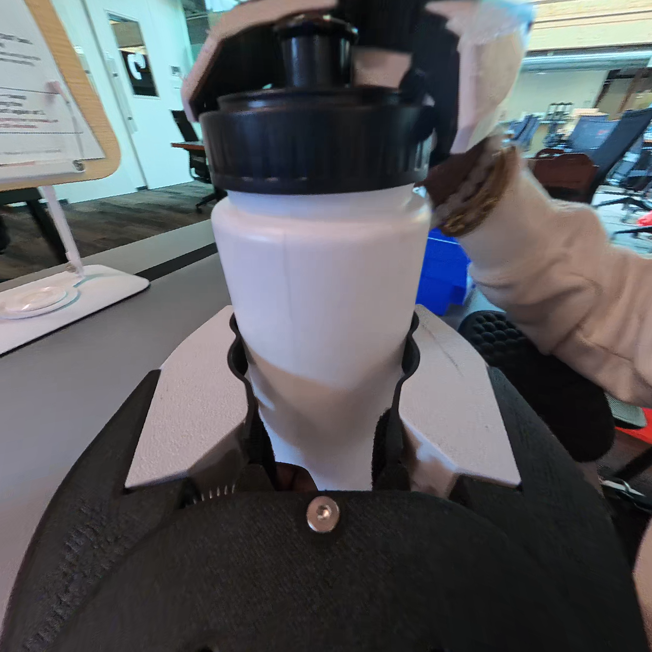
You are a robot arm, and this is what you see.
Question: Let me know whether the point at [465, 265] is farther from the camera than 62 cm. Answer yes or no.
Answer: No

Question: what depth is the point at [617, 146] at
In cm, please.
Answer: Its depth is about 150.4 cm.

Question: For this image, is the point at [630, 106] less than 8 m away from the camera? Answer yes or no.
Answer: Yes

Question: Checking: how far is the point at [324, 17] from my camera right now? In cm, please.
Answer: Approximately 6.3 cm.

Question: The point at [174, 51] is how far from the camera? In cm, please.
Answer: 418.3 cm from the camera.

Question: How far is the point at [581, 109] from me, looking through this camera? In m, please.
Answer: It's 4.679 m away.

